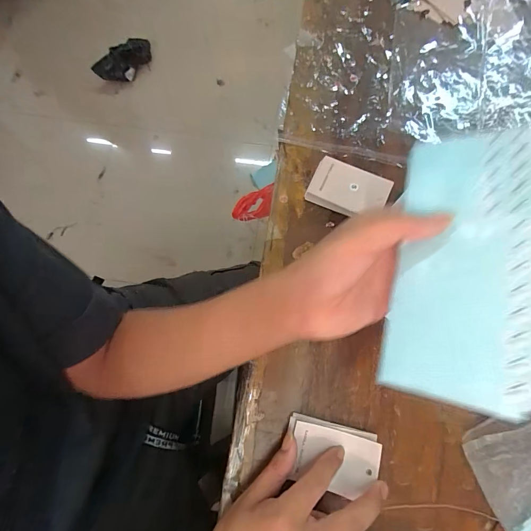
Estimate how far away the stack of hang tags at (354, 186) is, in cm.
36.2
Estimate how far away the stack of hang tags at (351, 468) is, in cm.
29.2
